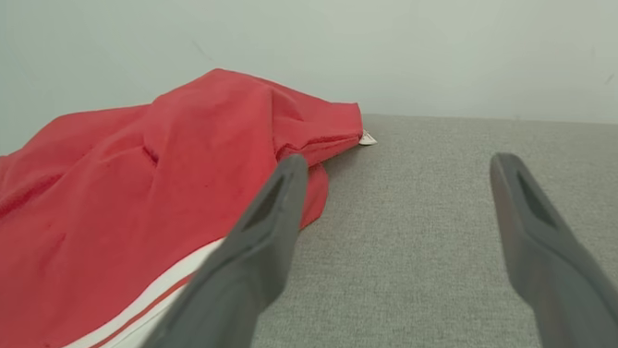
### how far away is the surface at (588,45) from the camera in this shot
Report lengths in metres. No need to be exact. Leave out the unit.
0.55

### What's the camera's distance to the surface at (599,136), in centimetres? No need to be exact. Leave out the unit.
41

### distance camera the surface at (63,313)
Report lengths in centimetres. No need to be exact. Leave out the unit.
28

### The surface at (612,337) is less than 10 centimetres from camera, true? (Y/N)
Y

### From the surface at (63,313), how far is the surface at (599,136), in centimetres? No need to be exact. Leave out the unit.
46

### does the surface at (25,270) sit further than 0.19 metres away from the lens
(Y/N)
Y

